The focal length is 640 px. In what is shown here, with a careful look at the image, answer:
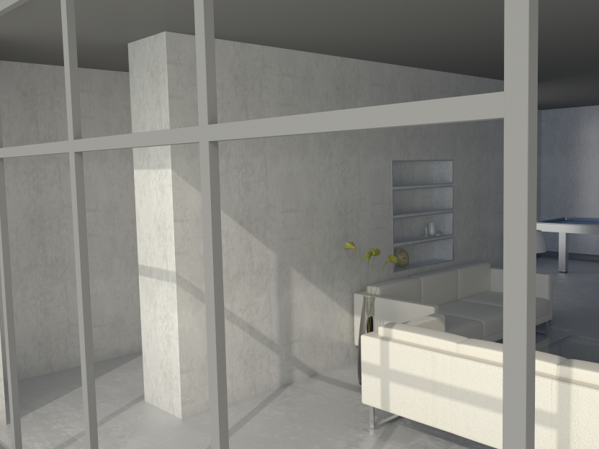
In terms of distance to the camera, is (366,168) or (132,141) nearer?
(132,141)

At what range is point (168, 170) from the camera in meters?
4.09

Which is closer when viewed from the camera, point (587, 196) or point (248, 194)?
point (248, 194)

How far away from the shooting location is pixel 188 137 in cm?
200

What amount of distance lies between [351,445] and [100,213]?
3.00 meters

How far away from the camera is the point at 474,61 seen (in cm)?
544

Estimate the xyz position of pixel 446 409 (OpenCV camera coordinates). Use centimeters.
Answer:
(81, 102, 352)

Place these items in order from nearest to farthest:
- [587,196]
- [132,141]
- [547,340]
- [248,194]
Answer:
1. [132,141]
2. [248,194]
3. [547,340]
4. [587,196]

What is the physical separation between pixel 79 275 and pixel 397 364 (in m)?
1.94

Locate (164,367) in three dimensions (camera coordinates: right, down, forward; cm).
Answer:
(-91, 97, 432)

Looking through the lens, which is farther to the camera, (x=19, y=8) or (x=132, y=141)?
(x=19, y=8)

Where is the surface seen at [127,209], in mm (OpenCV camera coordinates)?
(-1524, -131, 5656)

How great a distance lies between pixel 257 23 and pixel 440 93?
269cm

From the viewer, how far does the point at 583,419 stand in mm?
2954

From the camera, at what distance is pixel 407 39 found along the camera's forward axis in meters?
4.41

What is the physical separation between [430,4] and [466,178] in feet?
10.3

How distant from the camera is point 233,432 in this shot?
3969 mm

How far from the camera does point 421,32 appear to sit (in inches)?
165

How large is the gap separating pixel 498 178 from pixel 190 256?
389cm

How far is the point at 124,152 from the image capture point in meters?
5.62

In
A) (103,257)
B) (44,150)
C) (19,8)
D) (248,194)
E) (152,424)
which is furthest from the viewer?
(103,257)

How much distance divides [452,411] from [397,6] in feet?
7.36

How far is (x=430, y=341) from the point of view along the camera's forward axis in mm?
3646
